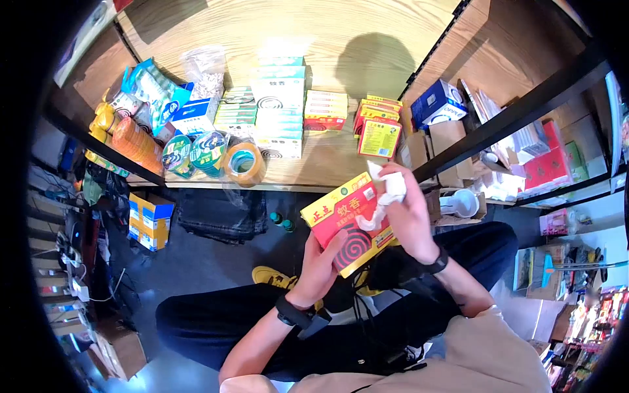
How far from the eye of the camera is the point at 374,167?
0.312m

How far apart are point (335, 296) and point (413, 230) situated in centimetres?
52.5

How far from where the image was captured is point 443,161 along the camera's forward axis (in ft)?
1.309

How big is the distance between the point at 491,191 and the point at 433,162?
40.1cm

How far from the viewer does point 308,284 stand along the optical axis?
0.986 feet

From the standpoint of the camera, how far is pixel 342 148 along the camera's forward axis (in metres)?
0.702

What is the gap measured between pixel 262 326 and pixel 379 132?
644 mm

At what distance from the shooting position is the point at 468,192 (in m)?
0.602

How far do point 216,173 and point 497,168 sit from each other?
932 mm

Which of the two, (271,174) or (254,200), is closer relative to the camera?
(271,174)

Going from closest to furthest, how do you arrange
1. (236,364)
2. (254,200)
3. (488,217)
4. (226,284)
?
(236,364)
(226,284)
(254,200)
(488,217)

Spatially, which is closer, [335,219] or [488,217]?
[335,219]

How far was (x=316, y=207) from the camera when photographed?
0.313m

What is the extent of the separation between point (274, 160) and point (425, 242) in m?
0.551

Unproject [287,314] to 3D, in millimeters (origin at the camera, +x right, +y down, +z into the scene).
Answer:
(-78, 177, 286)

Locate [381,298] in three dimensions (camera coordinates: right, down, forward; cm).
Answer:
(19.3, 38.9, 76.3)

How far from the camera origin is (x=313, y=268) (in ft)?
0.995

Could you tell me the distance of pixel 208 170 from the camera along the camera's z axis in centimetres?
54.4

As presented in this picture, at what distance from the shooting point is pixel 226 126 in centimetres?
52.1

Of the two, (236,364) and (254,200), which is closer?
(236,364)

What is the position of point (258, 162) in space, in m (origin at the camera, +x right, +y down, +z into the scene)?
(-0.225, -0.126, 0.554)

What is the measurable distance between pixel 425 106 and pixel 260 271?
807 mm

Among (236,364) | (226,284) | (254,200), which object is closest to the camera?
(236,364)
